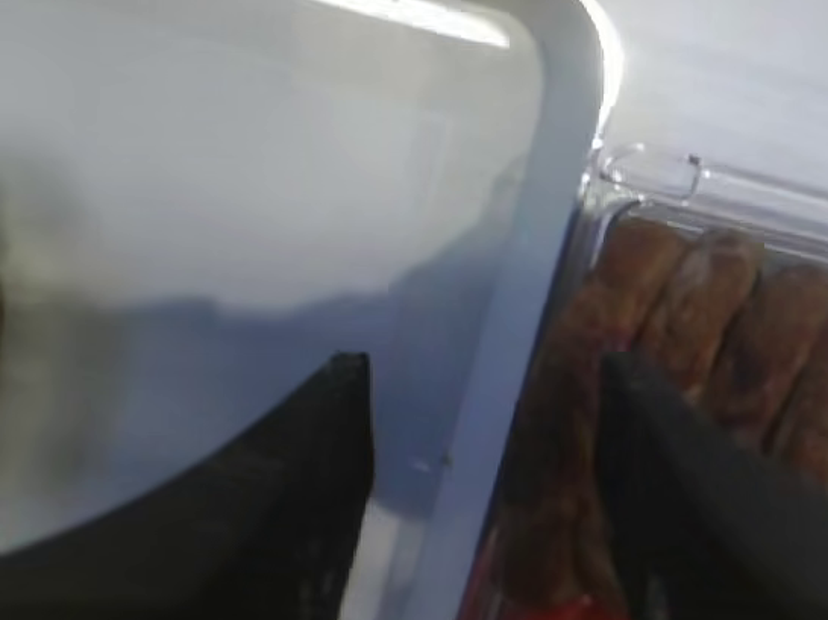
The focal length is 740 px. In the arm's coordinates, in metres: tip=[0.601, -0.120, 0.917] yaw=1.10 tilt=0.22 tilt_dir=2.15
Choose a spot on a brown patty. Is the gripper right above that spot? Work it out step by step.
Brown patty: pixel (552, 416)
Going straight down, the gripper lands at: (452, 287)
Error right in the image ≈ 0.016 m
Error up in the image ≈ -0.011 m
Image right, in the arm's axes = (cos(yaw), sin(yaw)) = (cos(1.10), sin(1.10)) = (0.454, 0.891)
Image up, in the arm's axes = (-sin(yaw), cos(yaw)) = (-0.891, 0.454)
Move = error right × image right + error up × image up = 0.016 × (0.454, 0.891) + (-0.011) × (-0.891, 0.454) = (0.017, 0.009) m
New position = tip + move = (0.601, -0.120) + (0.017, 0.009) = (0.618, -0.111) m
Distance to move = √(0.017² + 0.009²) = 0.019 m
Lined up (within 0.02 m)? 0.019 < 0.02, so yes
